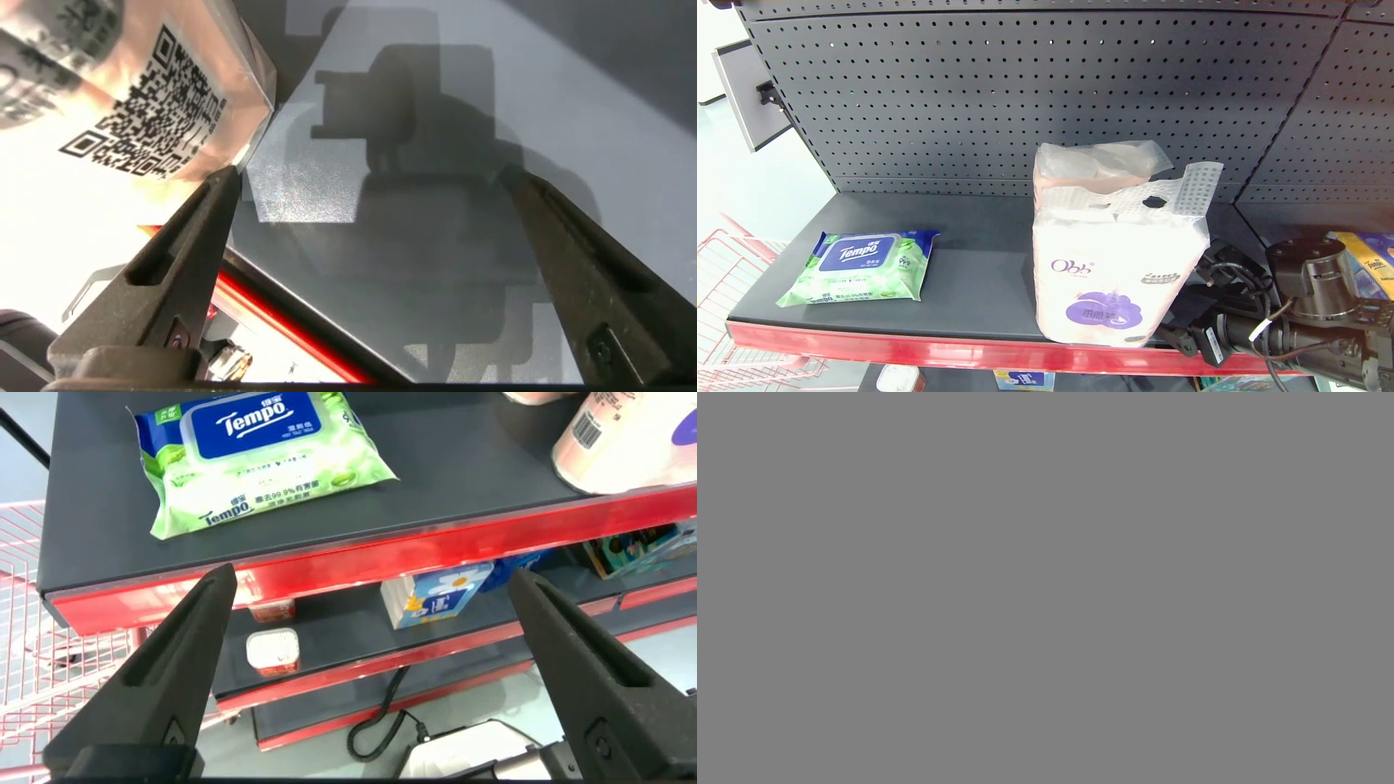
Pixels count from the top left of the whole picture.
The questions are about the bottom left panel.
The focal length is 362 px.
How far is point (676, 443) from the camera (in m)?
0.296
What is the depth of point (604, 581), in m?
0.808
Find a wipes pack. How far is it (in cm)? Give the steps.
Location: (261, 457)
Endpoints: (147, 477), (359, 422)
Apparent span = √((359 - 147)² + (477 - 422)²) = 219 px
True span ≈ 17.9 cm
Distance = focal length · true span / apparent span = 362 · 17.9 / 219 = 29.6 cm
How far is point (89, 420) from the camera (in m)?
0.351
